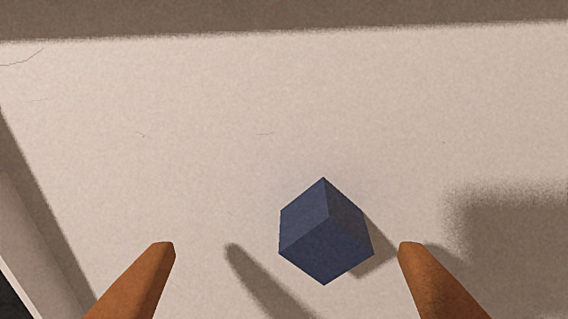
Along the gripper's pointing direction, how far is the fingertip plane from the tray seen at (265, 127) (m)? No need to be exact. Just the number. 0.02
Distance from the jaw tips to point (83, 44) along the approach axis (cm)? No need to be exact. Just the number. 2
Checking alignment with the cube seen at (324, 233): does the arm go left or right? right
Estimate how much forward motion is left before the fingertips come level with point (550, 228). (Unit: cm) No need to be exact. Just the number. 2
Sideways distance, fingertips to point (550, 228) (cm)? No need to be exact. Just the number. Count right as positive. 10
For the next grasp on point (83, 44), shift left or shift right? left
